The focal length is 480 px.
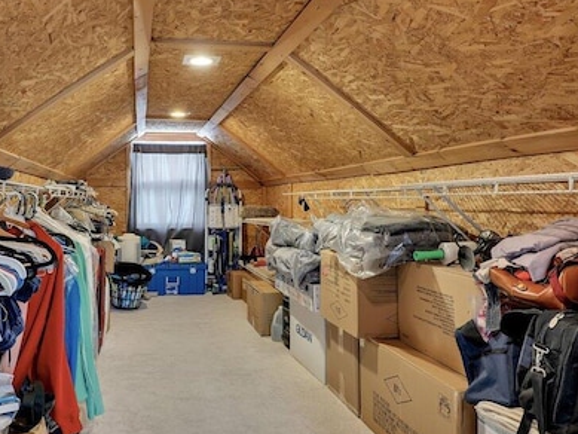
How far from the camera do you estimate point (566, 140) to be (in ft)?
7.53

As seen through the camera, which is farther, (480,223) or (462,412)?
(480,223)

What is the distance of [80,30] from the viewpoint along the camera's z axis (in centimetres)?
208

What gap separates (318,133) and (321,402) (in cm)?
209

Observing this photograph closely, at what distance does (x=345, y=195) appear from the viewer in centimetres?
436

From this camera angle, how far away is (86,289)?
7.60 feet

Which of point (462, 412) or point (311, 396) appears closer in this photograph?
point (462, 412)

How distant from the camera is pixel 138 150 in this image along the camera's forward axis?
6.93 m

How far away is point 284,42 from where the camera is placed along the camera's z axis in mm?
2792

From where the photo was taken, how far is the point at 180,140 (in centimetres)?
709

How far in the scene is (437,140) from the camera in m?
2.96

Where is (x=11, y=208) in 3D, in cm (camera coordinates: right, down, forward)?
(-143, -4, 230)

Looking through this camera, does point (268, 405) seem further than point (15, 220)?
Yes

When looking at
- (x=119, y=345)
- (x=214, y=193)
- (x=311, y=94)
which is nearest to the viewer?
(x=311, y=94)

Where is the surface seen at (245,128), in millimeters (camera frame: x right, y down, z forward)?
(-492, -980, 5283)

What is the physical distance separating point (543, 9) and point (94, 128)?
3611 millimetres

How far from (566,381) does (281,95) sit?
2880 mm

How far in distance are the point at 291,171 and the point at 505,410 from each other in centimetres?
429

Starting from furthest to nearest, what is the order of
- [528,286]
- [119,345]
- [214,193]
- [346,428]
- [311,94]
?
[214,193] → [119,345] → [311,94] → [346,428] → [528,286]

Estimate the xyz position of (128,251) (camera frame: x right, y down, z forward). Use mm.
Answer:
(-2012, 435, 5803)

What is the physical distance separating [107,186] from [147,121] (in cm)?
178

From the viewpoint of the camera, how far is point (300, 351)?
3.78 metres

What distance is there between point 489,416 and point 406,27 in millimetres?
1573
